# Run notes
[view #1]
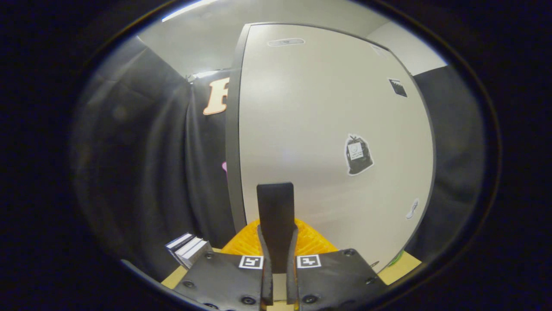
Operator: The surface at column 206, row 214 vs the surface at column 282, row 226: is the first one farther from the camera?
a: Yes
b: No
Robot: a
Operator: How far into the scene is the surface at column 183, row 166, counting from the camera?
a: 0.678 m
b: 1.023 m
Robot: a
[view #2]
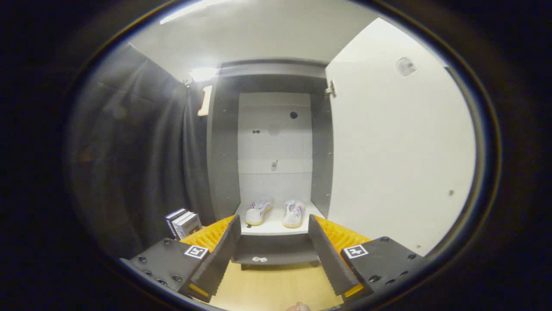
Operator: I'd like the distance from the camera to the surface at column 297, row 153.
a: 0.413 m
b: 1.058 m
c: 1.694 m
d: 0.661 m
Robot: d
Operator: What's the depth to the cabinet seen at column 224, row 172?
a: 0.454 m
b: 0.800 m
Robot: a
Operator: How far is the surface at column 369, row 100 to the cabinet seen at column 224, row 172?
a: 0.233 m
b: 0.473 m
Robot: b
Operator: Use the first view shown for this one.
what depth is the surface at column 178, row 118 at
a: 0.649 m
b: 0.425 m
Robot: a
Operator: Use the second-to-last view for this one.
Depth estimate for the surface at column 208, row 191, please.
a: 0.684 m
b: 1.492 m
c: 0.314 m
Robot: a
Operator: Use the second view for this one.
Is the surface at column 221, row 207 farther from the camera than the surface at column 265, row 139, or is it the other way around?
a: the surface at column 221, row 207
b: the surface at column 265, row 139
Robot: b
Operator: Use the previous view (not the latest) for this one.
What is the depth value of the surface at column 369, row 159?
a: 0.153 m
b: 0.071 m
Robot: a
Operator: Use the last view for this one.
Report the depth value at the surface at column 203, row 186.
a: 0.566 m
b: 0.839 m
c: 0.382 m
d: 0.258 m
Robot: b
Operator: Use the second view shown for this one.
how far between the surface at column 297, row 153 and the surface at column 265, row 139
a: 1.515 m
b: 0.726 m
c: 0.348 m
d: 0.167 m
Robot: d
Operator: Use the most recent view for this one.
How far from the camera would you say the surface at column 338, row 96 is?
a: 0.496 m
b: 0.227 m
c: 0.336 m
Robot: c
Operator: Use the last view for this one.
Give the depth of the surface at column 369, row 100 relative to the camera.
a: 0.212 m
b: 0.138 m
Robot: a
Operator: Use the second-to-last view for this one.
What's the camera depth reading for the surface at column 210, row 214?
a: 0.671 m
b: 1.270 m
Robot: a
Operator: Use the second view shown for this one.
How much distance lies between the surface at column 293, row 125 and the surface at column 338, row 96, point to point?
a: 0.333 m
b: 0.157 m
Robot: a
